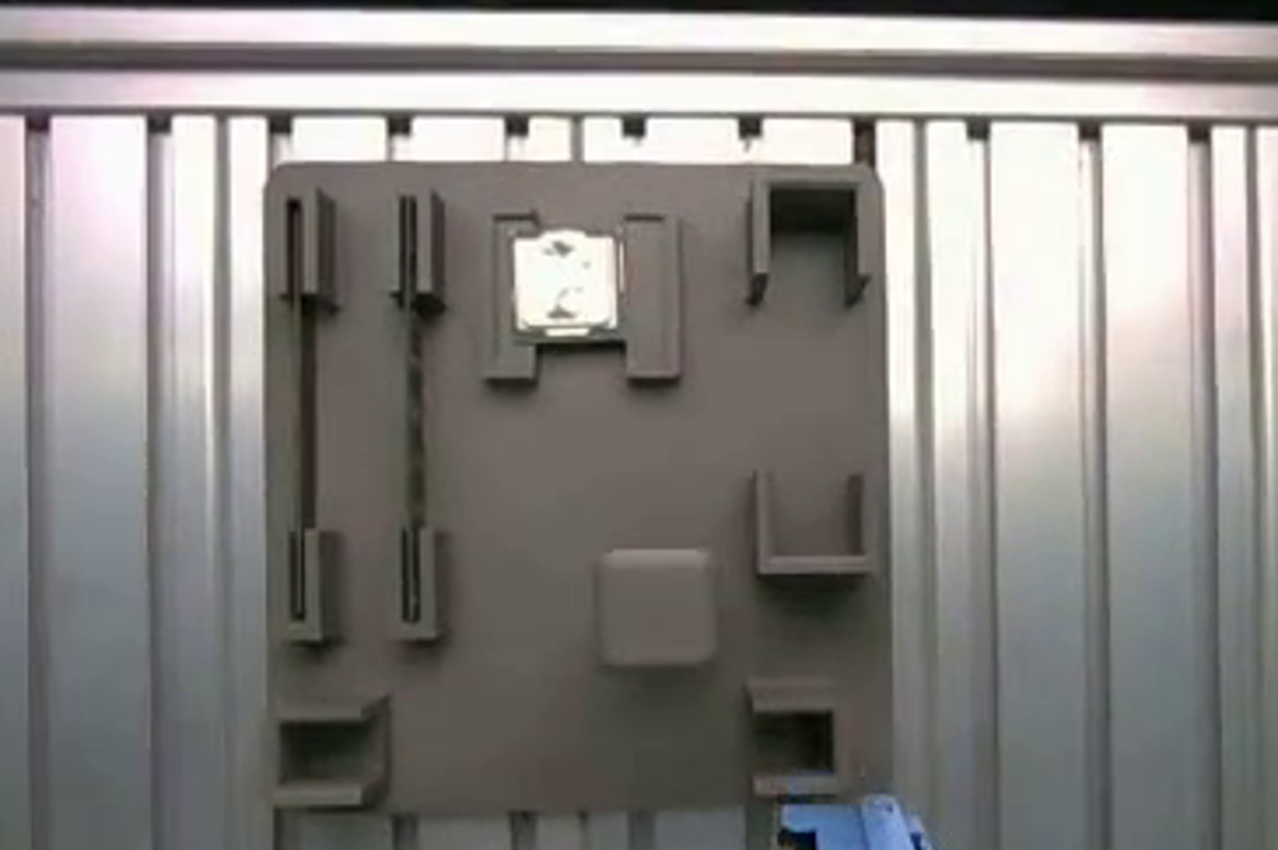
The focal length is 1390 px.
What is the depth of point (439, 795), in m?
0.46
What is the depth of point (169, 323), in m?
0.46
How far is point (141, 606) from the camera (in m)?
0.46
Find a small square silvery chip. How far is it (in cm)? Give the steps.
Pixel: (565, 271)
Edges: (512, 285), (621, 285)
Size in the image = 621 - 512 = 109 px
Actual size: about 3.5 cm
Depth = focal length * actual size / size in the image = 1390 * 3.5 / 109 = 44.6 cm
